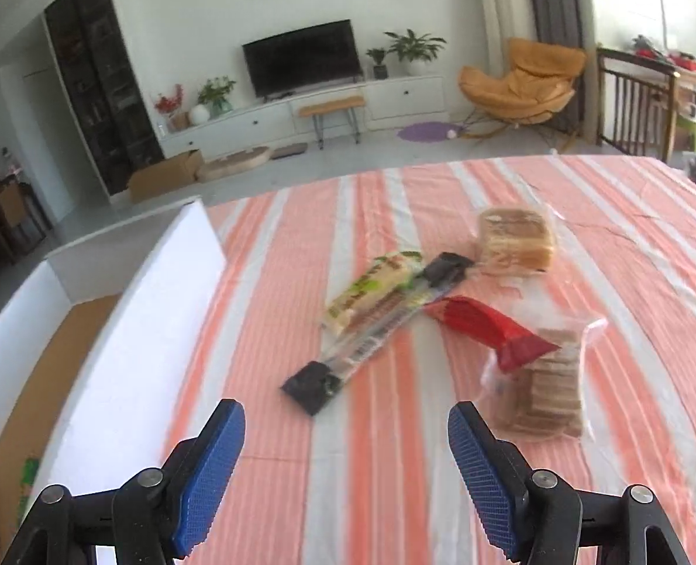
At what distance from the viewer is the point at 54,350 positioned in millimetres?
369

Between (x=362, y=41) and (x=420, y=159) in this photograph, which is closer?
(x=420, y=159)

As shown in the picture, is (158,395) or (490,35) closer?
(158,395)

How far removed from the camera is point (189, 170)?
250.7 cm

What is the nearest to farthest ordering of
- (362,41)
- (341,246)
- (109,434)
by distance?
(109,434)
(341,246)
(362,41)

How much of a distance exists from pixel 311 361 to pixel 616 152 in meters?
2.427

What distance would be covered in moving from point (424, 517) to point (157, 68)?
3389 millimetres

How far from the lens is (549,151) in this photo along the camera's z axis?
1824 mm

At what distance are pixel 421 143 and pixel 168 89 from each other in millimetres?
2149

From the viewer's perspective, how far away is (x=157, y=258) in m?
0.296

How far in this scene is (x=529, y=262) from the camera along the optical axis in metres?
0.295

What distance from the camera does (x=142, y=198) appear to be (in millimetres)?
2603

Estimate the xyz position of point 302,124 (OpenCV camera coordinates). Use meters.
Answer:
(-0.346, -1.221, 2.584)

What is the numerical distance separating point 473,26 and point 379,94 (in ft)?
3.245

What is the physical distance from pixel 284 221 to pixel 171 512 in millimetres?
469

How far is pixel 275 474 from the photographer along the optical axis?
21.4 cm

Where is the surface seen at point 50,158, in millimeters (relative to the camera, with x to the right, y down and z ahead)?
(-3395, -1529, 2916)

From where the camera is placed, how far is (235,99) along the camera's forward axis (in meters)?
2.598

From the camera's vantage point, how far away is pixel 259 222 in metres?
0.521

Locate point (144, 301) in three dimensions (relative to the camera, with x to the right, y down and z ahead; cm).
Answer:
(-17.0, 1.3, 26.8)

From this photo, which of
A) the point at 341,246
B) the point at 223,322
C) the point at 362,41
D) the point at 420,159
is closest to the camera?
the point at 223,322

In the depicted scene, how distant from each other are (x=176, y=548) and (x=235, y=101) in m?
3.115

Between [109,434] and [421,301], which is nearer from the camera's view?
[109,434]
